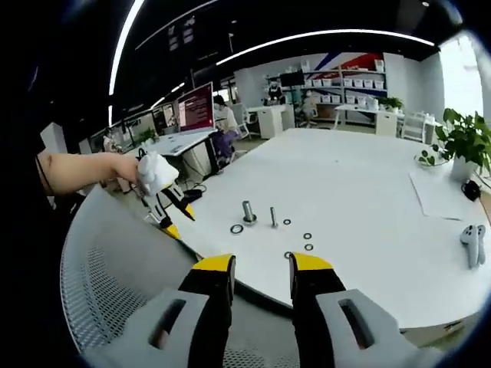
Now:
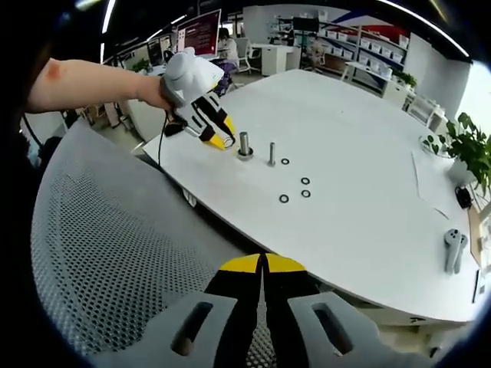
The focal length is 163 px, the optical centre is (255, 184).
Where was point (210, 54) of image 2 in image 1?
[209, 127]
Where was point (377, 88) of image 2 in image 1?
[369, 123]
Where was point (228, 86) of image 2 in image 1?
[232, 154]
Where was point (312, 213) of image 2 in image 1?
hidden
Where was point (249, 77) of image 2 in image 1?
[251, 143]
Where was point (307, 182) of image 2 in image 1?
[309, 236]
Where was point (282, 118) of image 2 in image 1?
[281, 181]
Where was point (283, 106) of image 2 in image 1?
[281, 170]
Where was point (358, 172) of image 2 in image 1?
[358, 215]
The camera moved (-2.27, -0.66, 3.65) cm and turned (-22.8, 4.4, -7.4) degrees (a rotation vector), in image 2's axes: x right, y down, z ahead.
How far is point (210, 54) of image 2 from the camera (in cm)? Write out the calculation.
In image 1: (209, 127)
Lens distortion: too large to triangulate
Estimated depth ≈ 52.2 cm
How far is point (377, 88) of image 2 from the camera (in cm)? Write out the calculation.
In image 1: (369, 123)
Lens distortion: too large to triangulate
Estimated depth ≈ 309.0 cm
